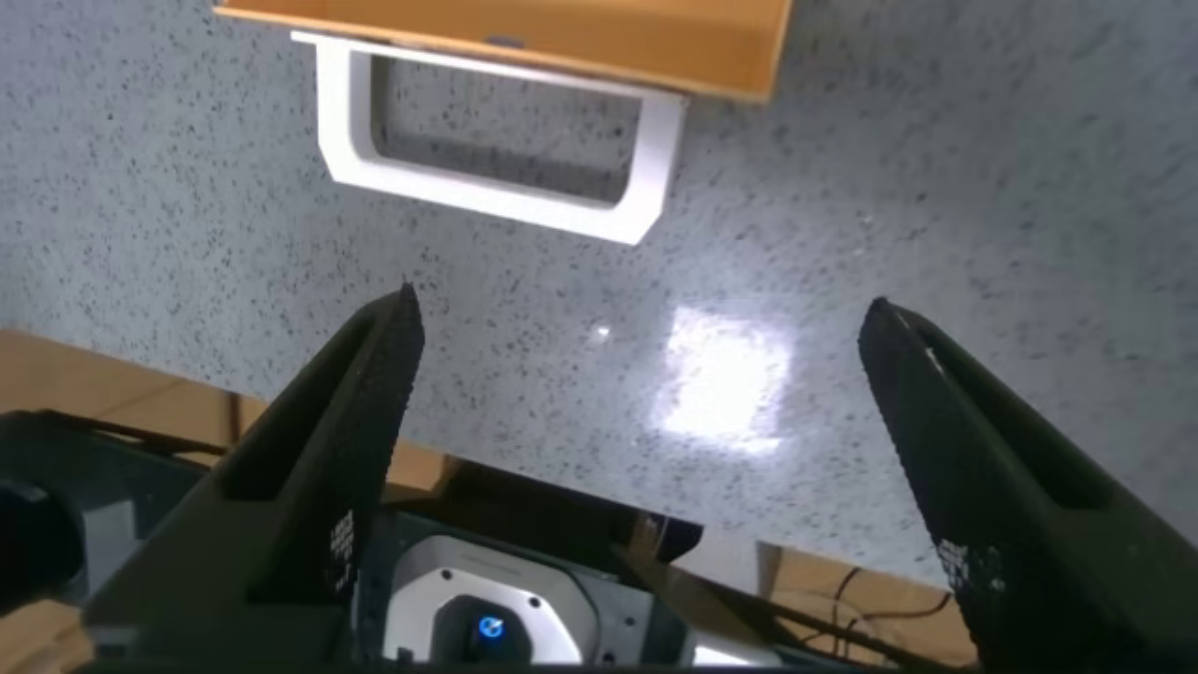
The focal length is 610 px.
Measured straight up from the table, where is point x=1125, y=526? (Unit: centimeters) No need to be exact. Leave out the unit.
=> 19
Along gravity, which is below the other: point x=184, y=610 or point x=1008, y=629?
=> point x=1008, y=629
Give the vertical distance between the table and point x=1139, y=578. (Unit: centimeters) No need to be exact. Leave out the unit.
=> 20
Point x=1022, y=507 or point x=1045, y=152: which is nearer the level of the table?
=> point x=1045, y=152
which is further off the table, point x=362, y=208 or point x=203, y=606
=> point x=203, y=606
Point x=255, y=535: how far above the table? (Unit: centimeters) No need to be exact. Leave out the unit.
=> 22
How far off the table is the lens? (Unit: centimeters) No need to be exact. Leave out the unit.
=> 26
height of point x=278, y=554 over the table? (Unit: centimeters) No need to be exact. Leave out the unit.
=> 22
